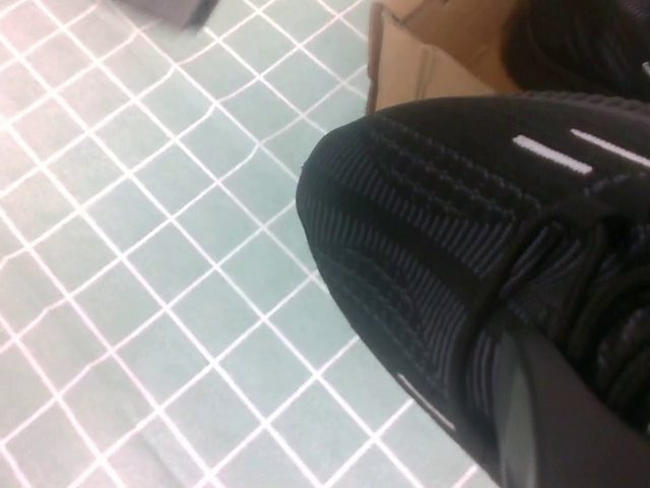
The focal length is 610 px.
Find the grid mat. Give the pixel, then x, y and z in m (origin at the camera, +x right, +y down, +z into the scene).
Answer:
[152, 234], at (-0.119, -0.016, 0.432)

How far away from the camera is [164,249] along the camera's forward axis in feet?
1.40

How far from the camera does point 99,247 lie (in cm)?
42.8

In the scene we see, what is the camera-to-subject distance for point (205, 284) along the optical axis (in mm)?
416

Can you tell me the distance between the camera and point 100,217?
1.438ft

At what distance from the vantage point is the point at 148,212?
1.440 ft
